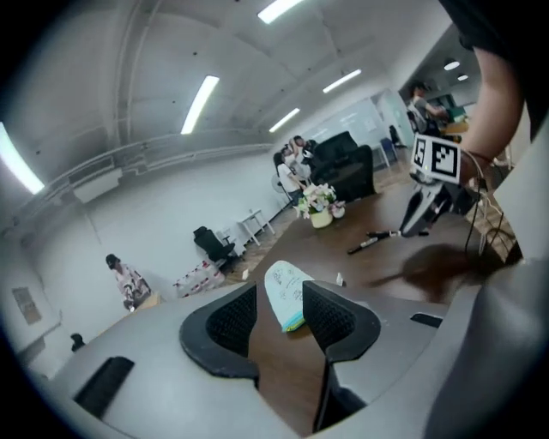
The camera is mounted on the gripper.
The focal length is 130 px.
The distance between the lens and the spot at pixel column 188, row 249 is eight feet.
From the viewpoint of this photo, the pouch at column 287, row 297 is one foot away.
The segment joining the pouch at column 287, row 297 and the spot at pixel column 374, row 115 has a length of nineteen feet.
